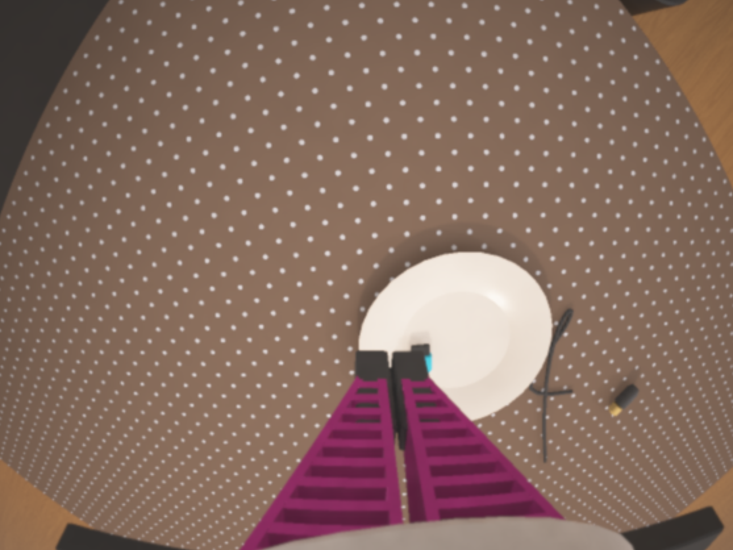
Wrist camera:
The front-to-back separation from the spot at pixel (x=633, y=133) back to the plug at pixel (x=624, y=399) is 3.8 inches.
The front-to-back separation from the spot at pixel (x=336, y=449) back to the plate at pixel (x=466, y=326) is 13.0 inches.
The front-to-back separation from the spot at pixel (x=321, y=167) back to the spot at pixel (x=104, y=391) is 3.3 inches.
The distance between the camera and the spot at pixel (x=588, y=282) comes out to 15.5 inches.
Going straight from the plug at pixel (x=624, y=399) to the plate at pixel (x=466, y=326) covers 9.3 inches.
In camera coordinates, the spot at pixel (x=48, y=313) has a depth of 15.5 inches.
